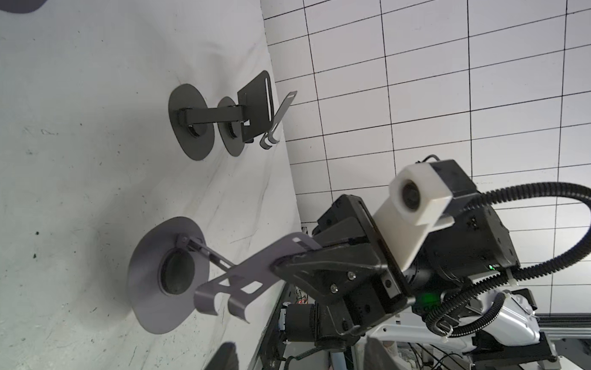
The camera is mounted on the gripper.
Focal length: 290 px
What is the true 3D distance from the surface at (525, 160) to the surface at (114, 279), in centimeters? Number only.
79.1
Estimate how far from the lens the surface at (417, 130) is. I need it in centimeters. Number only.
68.2
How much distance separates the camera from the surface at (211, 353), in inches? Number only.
13.3
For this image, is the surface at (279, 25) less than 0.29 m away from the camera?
no
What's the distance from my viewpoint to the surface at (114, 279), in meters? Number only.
0.226
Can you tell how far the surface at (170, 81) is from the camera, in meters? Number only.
0.322
